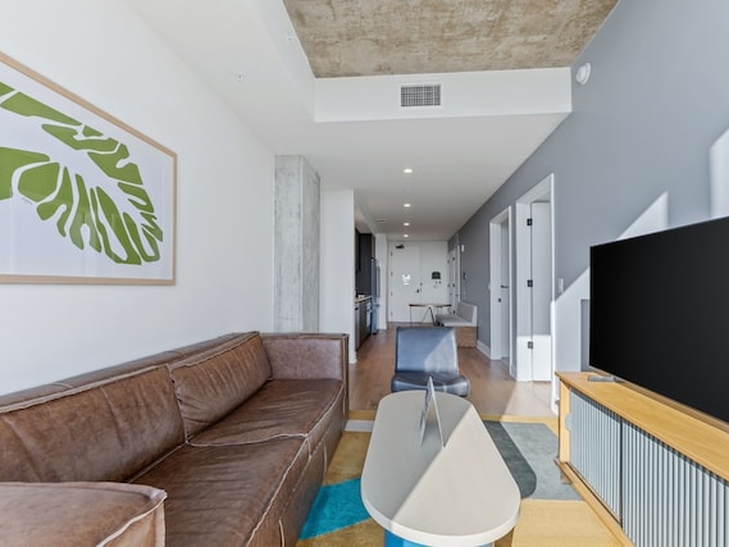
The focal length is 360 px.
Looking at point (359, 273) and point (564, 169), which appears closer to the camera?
point (564, 169)

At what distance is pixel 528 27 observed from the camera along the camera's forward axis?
7.82ft

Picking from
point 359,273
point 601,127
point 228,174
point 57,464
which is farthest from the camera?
point 359,273

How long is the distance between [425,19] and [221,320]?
2.51 meters

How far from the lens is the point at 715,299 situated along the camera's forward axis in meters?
1.14

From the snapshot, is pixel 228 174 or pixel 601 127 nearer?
pixel 601 127

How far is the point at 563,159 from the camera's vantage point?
293 centimetres

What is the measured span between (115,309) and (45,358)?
14.2 inches

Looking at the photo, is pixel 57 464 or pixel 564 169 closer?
pixel 57 464

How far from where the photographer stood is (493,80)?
282 cm

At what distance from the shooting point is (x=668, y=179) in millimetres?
1721

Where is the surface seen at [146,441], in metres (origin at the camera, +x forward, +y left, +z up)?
(1.39, 0.81, -0.63)

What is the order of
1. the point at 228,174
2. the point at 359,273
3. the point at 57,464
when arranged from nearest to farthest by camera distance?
the point at 57,464 < the point at 228,174 < the point at 359,273

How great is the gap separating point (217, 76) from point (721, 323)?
113 inches

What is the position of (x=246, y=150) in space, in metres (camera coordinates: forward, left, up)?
(3.18, 1.01, 1.06)

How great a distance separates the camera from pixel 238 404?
6.72ft

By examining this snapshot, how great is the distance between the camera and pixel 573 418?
6.50 feet

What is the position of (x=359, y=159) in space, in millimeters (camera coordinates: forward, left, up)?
(3872, 48, 1217)

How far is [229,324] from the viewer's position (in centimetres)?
287

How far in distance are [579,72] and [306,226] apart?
2.75 m

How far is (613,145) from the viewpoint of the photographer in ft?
7.26

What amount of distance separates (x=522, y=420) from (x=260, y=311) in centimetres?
246

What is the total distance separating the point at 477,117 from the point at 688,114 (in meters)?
1.48
